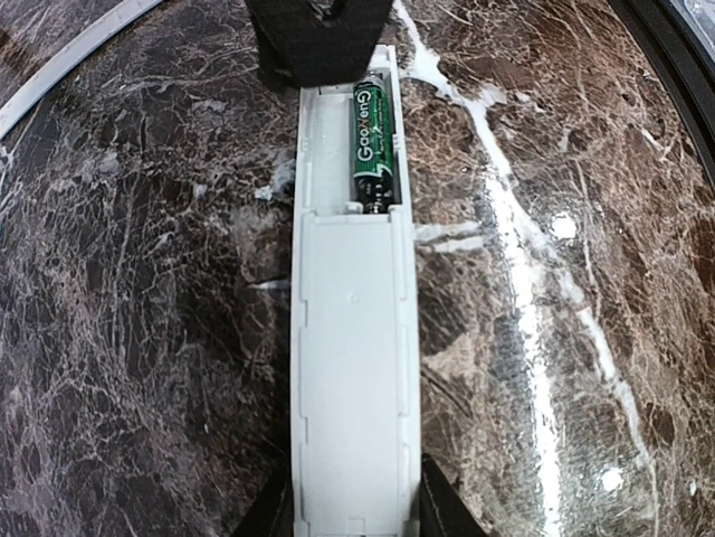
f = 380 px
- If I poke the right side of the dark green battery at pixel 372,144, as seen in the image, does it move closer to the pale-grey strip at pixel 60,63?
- Yes.
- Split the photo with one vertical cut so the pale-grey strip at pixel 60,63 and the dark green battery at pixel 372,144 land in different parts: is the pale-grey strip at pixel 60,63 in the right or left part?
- Left.
